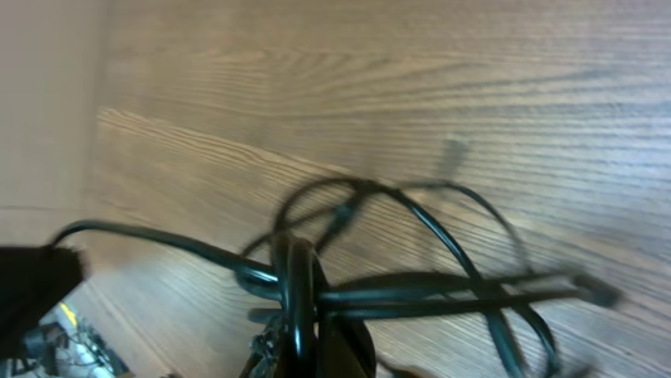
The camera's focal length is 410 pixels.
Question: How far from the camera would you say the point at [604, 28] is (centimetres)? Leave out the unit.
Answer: 30.4

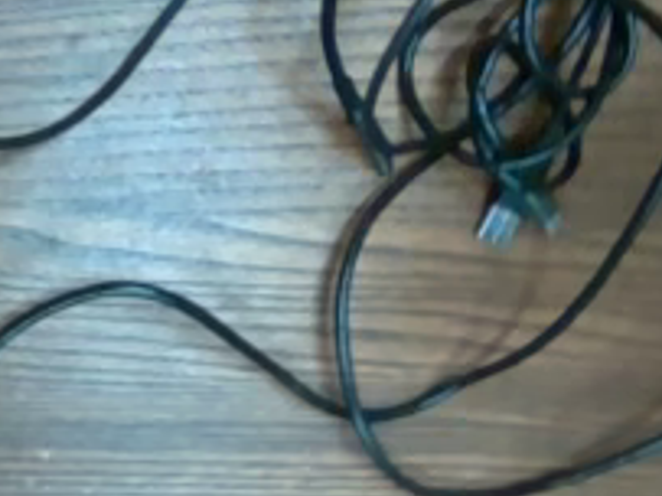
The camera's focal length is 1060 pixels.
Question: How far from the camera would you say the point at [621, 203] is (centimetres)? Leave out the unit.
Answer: 42.7

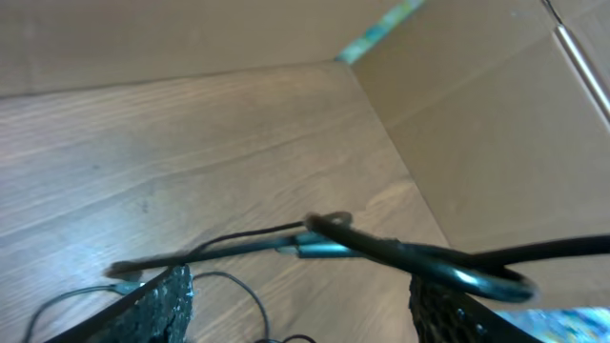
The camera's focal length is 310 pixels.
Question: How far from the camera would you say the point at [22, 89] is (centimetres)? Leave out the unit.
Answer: 37.7

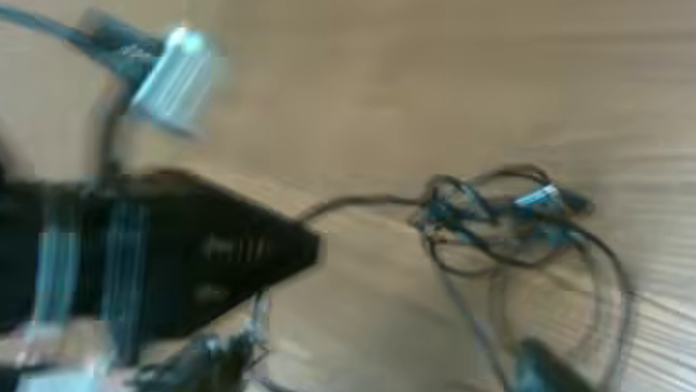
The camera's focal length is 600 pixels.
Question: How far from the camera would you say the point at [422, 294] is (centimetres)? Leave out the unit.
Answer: 56.9

